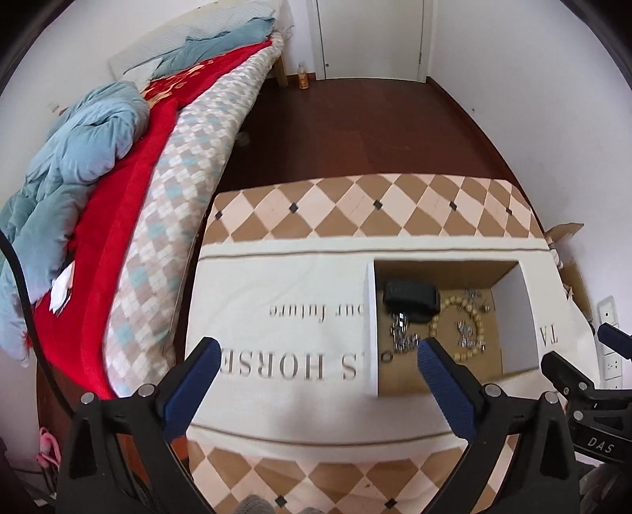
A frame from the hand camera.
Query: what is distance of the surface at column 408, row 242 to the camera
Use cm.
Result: ~30.0 cm
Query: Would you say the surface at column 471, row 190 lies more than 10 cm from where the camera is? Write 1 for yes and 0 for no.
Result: 1
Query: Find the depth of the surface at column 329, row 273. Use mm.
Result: ~291 mm
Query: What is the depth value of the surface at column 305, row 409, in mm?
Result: ~223 mm
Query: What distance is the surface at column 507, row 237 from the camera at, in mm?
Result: ~289 mm
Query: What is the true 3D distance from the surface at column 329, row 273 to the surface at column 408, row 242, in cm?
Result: ~11.2 cm
